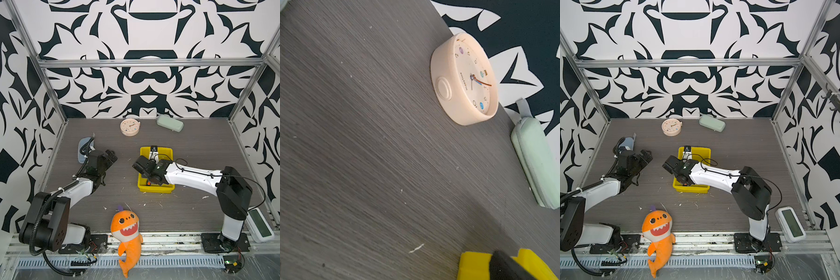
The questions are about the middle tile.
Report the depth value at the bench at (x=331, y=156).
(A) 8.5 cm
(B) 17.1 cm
(B)
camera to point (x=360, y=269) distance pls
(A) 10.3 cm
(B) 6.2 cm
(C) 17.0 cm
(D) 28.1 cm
(C)
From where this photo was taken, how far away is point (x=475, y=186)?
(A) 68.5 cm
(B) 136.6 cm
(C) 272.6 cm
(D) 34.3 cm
(D)
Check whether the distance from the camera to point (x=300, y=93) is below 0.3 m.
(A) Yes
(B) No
(A)
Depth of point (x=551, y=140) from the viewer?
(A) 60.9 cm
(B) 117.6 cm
(A)
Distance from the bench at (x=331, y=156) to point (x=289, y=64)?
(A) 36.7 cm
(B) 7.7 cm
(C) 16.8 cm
(B)
